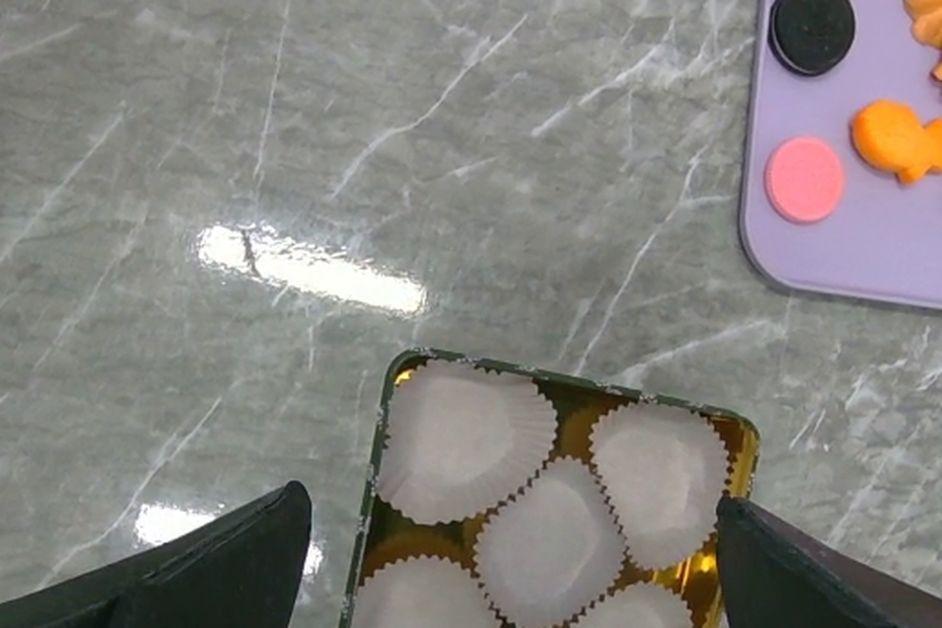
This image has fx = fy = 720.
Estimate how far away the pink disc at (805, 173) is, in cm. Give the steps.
True size ≈ 4.5 cm
Edges: (805, 137), (805, 222)
Size in the image = 222 - 137 = 85 px
Distance = focal length · true size / size in the image = 720 · 4.5 / 85 = 38.1 cm
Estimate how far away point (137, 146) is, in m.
0.313
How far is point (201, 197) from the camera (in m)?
0.320
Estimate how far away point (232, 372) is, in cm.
32.7
